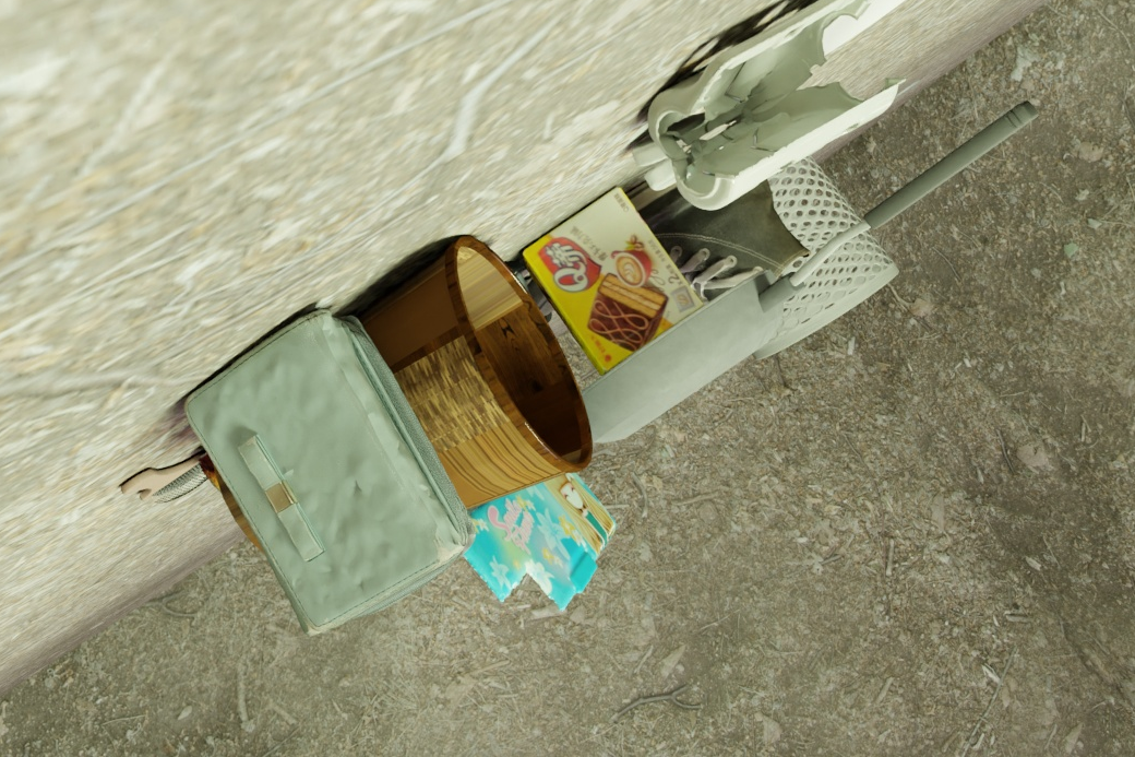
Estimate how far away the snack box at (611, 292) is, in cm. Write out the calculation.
Edges: (570, 217), (654, 338)
Real span ~ 10.5 cm
Apparent span = sqrt((654 - 570)**2 + (338 - 217)**2) = 147 px
Focal length ~ 1000 px
Distance from the camera = focal length * real span / apparent span = 1000 * 10.5 / 147 = 71.4 cm
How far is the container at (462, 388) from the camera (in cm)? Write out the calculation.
Edges: (445, 247), (572, 472)
Real span ~ 13.8 cm
Apparent span = sqrt((572 - 445)**2 + (472 - 247)**2) = 258 px
Distance from the camera = focal length * real span / apparent span = 1000 * 13.8 / 258 = 53.5 cm
